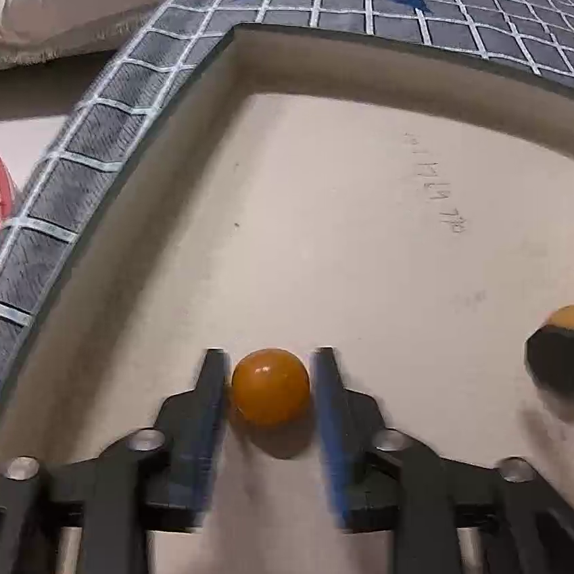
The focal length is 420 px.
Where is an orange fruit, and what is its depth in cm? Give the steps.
Pixel: (272, 391)
Opposite edges: (261, 349), (277, 425)
Size in the image = sqrt((277 - 261)^2 + (425 - 349)^2) = 78 px
Real size ≈ 2.2 cm
Depth = focal length * real size / size in the image = 420 * 2.2 / 78 = 11.8 cm
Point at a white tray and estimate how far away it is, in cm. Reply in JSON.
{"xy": [287, 205], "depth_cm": 16.8}
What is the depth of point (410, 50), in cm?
18.1
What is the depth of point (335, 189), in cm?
17.1
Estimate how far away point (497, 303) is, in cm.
13.8
